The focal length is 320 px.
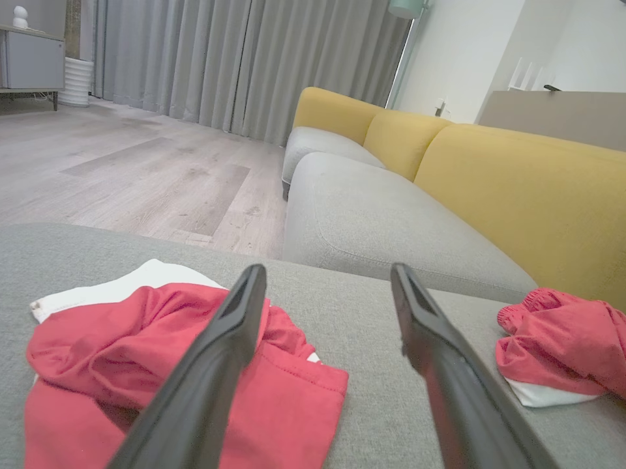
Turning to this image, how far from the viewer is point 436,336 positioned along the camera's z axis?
7.4 centimetres

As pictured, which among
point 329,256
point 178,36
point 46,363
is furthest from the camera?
point 178,36

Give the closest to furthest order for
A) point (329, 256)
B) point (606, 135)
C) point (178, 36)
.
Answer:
point (329, 256)
point (606, 135)
point (178, 36)

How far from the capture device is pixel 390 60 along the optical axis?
3324mm

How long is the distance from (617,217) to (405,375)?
0.684 meters

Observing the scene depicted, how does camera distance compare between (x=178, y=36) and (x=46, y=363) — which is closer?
(x=46, y=363)

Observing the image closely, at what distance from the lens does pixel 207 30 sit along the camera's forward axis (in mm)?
3109

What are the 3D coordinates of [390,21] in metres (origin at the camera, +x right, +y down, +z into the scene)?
(0.772, -2.126, 3.190)

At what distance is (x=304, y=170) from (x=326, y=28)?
8.626ft

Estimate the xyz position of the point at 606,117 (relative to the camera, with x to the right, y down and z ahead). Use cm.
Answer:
(98.5, -39.6, 101.2)

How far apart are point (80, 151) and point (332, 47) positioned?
254.1 cm

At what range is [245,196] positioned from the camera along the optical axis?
1.723 metres

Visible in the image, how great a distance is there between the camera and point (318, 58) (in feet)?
10.763

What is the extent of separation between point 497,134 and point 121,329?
131.4 cm

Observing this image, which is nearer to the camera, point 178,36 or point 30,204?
point 30,204

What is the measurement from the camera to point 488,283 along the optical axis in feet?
2.122

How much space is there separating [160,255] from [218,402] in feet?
1.105

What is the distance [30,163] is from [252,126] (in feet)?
7.565

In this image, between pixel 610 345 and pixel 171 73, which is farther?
pixel 171 73

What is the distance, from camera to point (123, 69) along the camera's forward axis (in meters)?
3.167

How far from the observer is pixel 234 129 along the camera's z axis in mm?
3472

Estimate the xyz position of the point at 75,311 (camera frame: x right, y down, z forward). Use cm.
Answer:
(-14.7, 4.8, 19.8)

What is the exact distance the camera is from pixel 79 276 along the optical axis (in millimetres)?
295
